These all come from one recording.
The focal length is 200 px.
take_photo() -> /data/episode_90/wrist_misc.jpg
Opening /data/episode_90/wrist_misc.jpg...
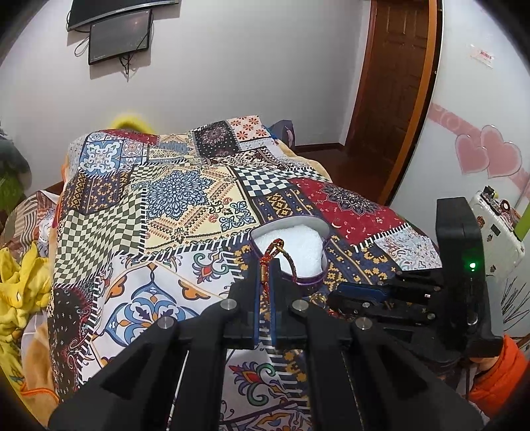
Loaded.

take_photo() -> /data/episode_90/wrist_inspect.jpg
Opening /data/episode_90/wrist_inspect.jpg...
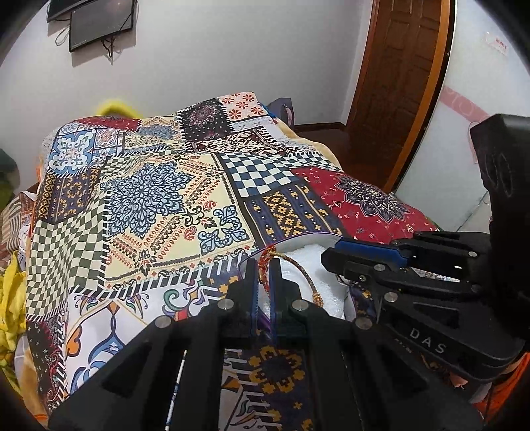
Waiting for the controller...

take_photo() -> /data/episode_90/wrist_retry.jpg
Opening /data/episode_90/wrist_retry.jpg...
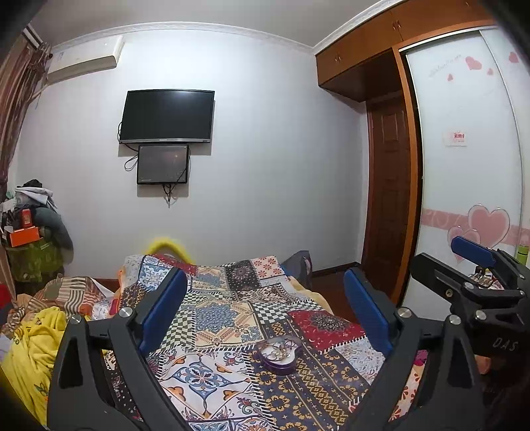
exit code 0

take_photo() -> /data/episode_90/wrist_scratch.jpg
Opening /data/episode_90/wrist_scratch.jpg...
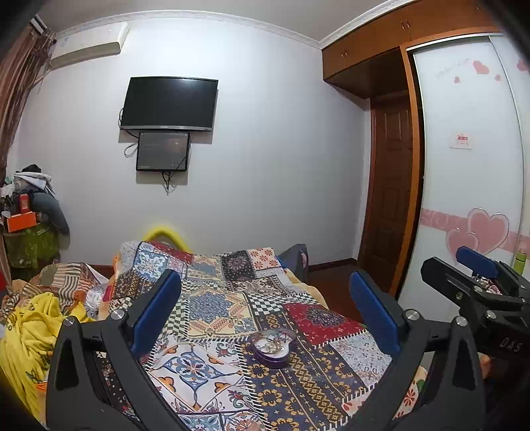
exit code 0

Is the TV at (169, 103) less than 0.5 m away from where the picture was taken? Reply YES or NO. NO
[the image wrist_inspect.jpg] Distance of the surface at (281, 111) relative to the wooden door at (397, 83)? 1.08 m
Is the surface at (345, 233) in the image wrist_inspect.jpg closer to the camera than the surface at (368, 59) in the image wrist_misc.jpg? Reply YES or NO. YES
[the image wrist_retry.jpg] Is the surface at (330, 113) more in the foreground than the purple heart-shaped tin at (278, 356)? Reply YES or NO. NO
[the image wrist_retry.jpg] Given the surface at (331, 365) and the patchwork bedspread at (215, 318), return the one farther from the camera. the patchwork bedspread at (215, 318)
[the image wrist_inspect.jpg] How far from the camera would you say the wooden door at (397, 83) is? 1.17 m
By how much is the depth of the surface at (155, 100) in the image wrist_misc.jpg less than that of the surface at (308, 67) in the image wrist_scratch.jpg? 0.63 m
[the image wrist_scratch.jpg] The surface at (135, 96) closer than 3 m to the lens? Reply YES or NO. YES
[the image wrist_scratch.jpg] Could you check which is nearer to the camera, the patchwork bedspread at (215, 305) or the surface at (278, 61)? the patchwork bedspread at (215, 305)
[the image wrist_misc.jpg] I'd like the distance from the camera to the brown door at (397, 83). 1.23 m
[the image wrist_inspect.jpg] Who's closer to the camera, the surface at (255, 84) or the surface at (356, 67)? the surface at (255, 84)
